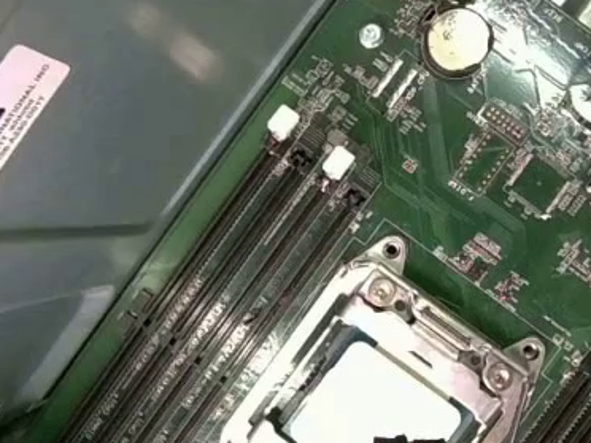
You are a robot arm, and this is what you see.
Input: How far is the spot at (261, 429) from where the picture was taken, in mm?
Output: It's about 202 millimeters away.
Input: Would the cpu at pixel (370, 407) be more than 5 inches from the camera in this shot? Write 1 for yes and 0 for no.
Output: 1
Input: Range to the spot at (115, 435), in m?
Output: It's roughly 0.21 meters from the lens.
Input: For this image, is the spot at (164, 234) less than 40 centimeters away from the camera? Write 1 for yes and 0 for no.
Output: 1
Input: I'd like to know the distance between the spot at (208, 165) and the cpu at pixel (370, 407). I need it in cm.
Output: roughly 9 centimeters
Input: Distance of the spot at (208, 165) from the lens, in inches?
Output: I'd say 8 inches.
